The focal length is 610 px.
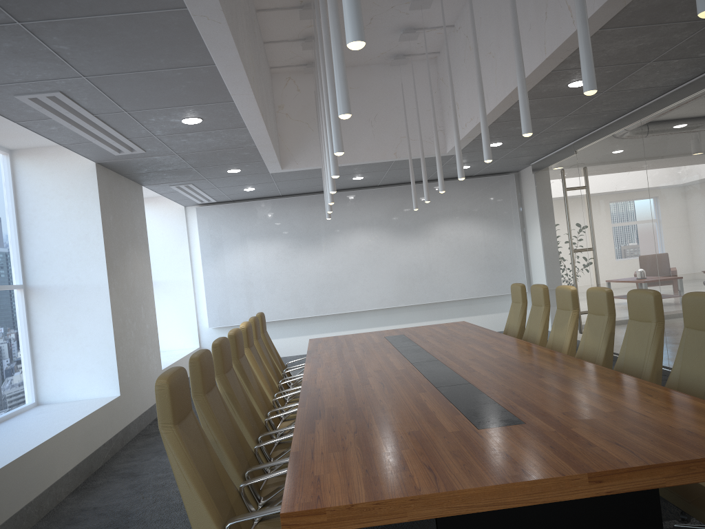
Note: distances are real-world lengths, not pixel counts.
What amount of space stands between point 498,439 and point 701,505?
1.11 metres

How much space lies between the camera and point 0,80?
4516 mm

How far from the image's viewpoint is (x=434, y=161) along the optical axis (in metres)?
10.3

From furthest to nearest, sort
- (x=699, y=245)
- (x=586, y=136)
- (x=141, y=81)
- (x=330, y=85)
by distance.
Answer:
(x=586, y=136) > (x=699, y=245) > (x=141, y=81) > (x=330, y=85)

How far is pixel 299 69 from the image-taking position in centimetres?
944

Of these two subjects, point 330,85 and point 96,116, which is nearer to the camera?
point 330,85

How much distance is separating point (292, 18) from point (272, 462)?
568cm

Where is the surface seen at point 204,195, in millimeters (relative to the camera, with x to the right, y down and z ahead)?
(-2745, -1268, 11297)

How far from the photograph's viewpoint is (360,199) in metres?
12.5

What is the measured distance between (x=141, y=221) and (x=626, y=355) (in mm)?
7047

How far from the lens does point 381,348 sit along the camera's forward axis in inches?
277

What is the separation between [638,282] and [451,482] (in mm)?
6902

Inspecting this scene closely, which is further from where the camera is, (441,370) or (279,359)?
(279,359)

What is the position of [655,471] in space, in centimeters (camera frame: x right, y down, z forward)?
(125, 85, 251)

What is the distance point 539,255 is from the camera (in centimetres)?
1220

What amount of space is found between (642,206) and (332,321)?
258 inches

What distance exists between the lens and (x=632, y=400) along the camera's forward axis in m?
3.54

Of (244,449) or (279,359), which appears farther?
(279,359)

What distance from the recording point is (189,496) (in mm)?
2984

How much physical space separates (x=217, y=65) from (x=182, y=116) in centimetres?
146

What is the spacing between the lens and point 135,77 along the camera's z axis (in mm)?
4756

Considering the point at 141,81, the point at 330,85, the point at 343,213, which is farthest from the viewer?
the point at 343,213

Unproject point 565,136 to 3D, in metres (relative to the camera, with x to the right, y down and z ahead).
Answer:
(3.28, -1.96, 9.39)
